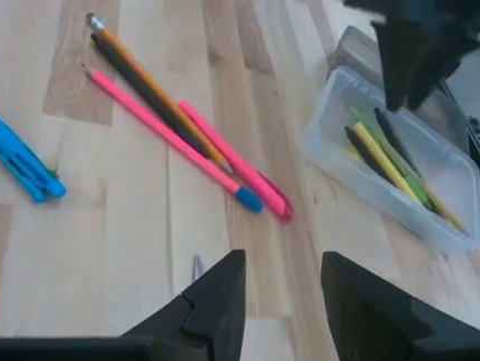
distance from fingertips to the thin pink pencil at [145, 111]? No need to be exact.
0.22 m
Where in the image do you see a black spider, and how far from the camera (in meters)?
I can't find the black spider in this picture.
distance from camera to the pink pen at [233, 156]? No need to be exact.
0.30 m
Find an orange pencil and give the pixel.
[123, 56]
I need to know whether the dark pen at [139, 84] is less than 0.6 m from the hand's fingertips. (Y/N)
Y
